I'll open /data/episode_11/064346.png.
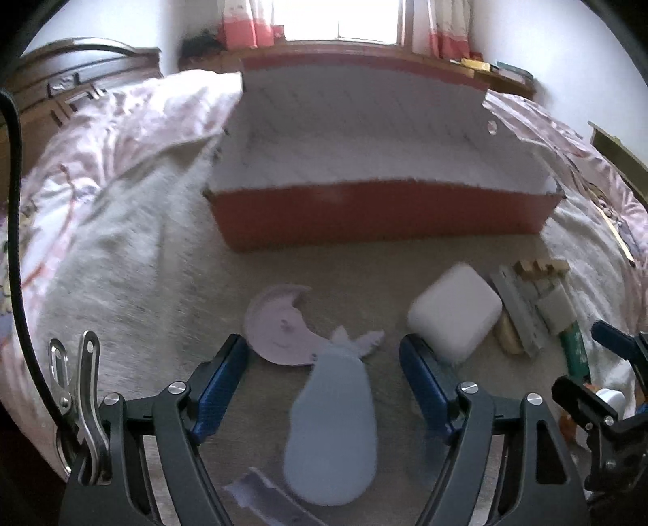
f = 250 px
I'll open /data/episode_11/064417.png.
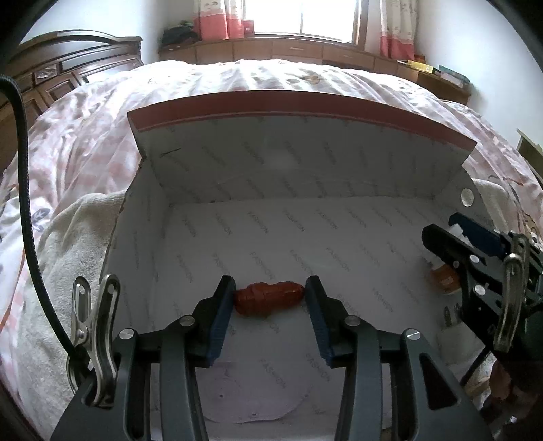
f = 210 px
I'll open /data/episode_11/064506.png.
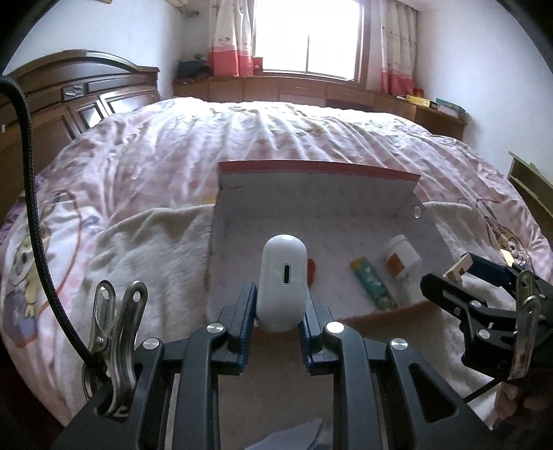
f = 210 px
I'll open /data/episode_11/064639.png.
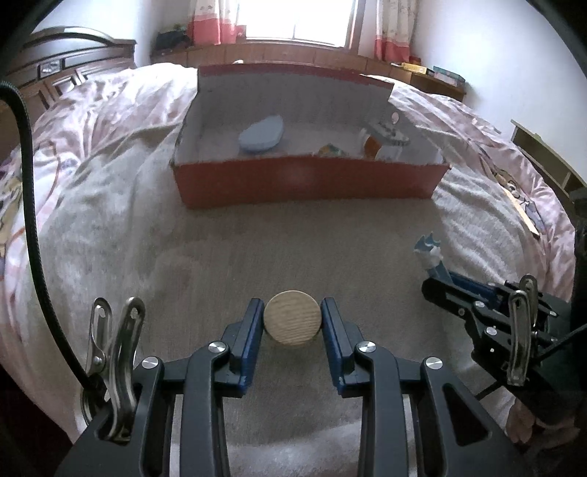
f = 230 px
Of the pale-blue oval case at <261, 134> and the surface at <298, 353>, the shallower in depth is the surface at <298, 353>.
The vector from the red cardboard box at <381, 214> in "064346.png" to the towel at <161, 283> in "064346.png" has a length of 143 millimeters.
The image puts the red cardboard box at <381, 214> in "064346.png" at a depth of 139 millimeters.
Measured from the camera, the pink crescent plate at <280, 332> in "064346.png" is 122 millimeters away.
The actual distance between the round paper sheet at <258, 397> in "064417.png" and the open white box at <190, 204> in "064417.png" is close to 151 millimeters.
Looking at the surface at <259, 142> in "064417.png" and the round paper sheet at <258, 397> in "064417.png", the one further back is the surface at <259, 142> in "064417.png".
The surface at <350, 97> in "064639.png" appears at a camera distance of 270 millimeters.
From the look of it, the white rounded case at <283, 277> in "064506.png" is 87 millimeters from the camera.
